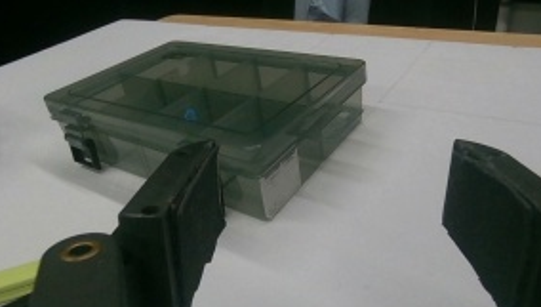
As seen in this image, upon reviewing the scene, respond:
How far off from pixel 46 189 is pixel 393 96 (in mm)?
268

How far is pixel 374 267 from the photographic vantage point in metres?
0.19

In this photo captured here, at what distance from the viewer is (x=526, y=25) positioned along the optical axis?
1.47m

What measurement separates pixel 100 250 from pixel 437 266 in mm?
162

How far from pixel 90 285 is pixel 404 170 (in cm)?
21.9

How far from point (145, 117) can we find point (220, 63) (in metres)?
0.12

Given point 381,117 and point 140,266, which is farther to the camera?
point 381,117

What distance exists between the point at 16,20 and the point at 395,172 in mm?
1056

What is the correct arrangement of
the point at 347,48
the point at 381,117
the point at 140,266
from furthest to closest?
the point at 347,48
the point at 381,117
the point at 140,266

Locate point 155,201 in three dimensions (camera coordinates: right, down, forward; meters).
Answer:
(-0.020, 0.009, 0.076)

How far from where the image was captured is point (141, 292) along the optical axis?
75 mm

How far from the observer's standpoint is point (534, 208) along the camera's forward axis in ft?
0.22

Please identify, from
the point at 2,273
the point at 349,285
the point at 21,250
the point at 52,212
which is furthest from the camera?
the point at 52,212

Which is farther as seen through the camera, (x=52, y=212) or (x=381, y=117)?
(x=381, y=117)

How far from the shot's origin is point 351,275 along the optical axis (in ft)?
0.63

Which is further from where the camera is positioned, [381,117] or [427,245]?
[381,117]

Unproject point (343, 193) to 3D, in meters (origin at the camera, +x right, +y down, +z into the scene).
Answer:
(0.044, 0.024, 0.242)

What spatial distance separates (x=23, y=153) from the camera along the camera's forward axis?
13.67 inches

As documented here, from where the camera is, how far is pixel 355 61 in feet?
0.95

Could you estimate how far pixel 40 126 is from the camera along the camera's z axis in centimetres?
38.5

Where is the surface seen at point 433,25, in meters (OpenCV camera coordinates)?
(0.675, -0.528, 1.671)

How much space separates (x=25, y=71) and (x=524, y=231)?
0.59 meters

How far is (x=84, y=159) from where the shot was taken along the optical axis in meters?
0.30
